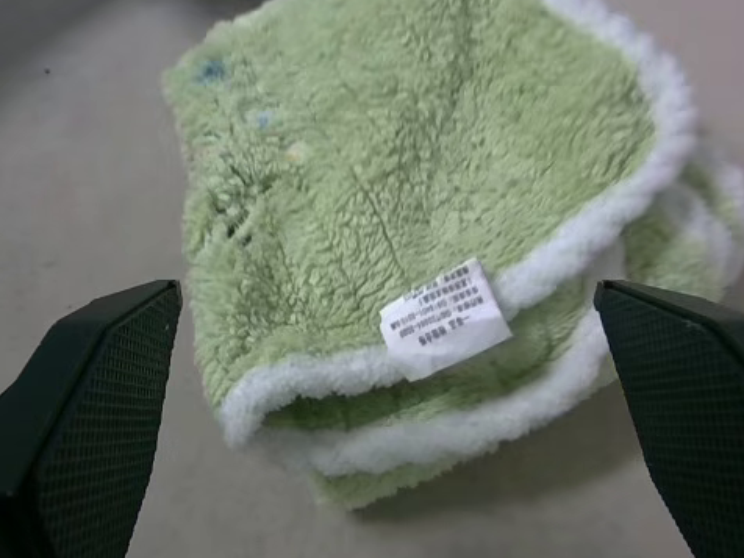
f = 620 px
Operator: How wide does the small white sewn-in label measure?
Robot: roughly 2.4 cm
